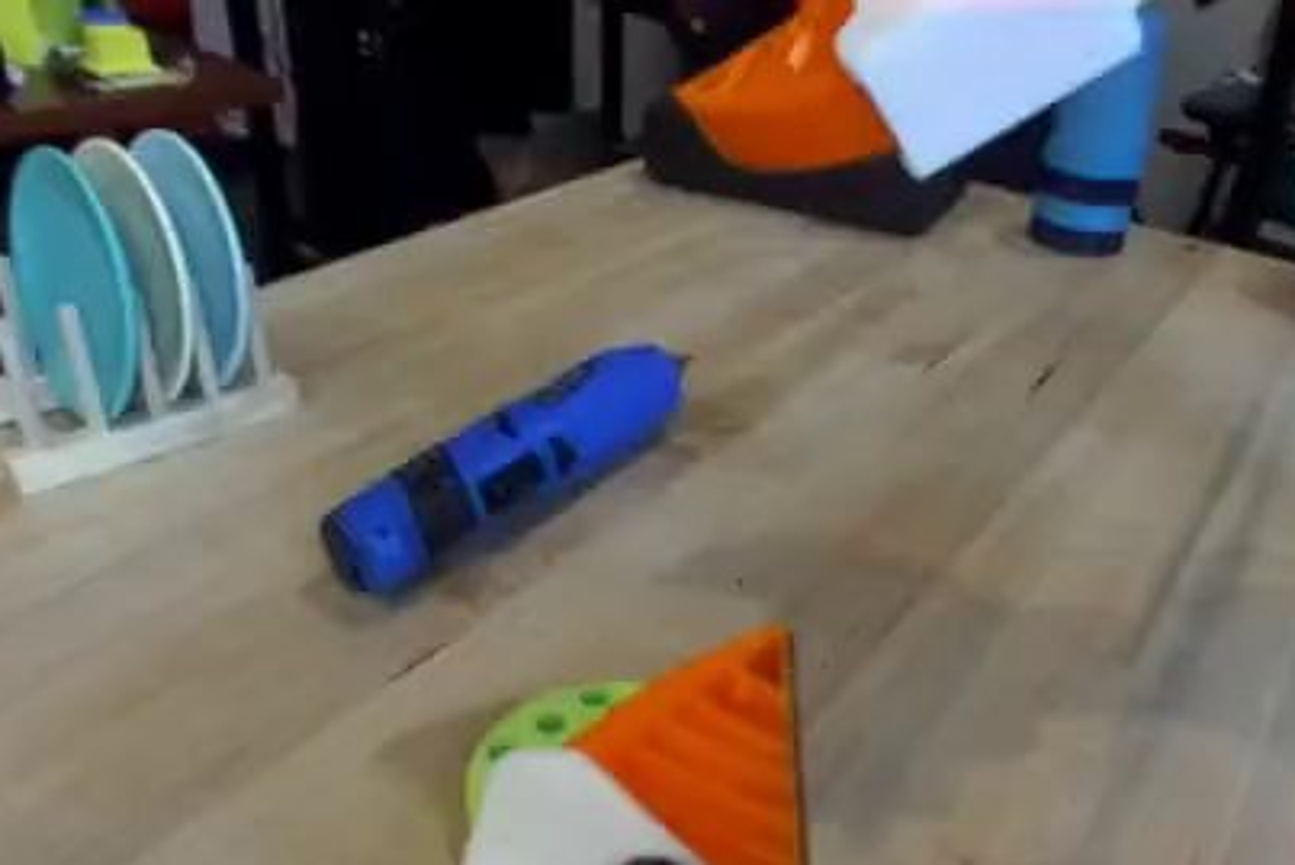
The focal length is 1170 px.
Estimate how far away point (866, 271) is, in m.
0.803
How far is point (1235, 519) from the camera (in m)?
0.573
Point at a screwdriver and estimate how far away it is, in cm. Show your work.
Location: (506, 474)
Opposite edges: (481, 419), (536, 509)
Apparent size = √((536 − 481)² + (509 − 419)²) = 105 px
Physical size ≈ 4.4 cm
Distance = focal length × physical size / apparent size = 1170 × 4.4 / 105 = 49.0 cm
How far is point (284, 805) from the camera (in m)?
0.369
